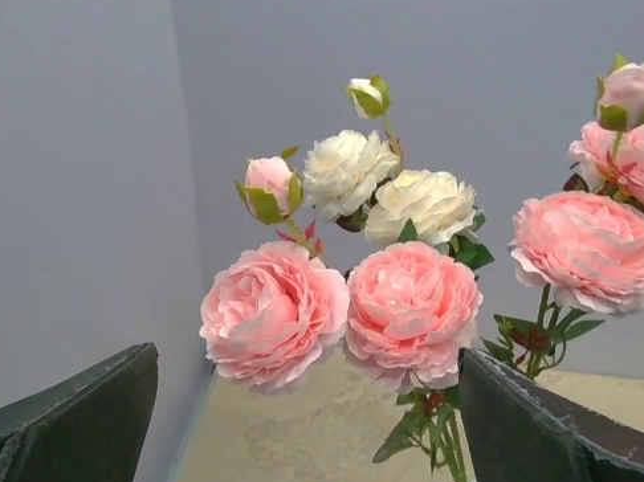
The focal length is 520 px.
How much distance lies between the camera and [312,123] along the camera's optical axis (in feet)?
2.21

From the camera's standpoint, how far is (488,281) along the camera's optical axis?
0.78 meters

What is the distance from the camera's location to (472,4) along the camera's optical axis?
57.5 cm

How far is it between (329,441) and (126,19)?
0.59 meters

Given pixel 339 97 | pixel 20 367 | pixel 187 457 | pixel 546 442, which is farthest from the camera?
pixel 187 457

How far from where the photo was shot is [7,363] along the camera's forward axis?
1.278 feet

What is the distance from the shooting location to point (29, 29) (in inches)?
15.37

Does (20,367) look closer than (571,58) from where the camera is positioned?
Yes

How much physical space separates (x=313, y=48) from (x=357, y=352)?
0.47 meters

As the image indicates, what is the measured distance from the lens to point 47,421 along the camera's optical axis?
0.293ft

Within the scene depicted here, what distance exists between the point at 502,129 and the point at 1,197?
0.54 metres

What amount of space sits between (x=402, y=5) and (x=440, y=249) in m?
0.39

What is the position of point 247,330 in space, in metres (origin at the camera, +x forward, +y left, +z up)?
(0.209, 0.030, -0.036)

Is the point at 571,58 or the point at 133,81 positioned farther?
the point at 571,58

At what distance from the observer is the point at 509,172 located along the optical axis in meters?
0.68

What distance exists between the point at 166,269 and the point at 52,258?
9.65 inches

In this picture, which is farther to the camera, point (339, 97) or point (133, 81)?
point (339, 97)

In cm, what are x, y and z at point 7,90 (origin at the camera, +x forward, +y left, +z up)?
(37.3, 22.2, 10.6)

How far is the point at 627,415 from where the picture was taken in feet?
2.55

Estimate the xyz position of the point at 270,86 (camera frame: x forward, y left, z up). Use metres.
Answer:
(0.652, 0.063, 0.190)

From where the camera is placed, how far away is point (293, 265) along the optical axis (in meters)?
0.23

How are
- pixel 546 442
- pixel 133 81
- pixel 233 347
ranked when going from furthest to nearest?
pixel 133 81 > pixel 233 347 > pixel 546 442

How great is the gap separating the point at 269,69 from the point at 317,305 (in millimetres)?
485
